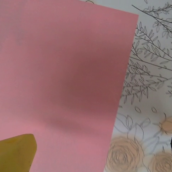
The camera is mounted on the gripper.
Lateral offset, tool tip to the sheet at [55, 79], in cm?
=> Left 4.5cm.
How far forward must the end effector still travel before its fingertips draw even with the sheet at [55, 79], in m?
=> About 0.051m.
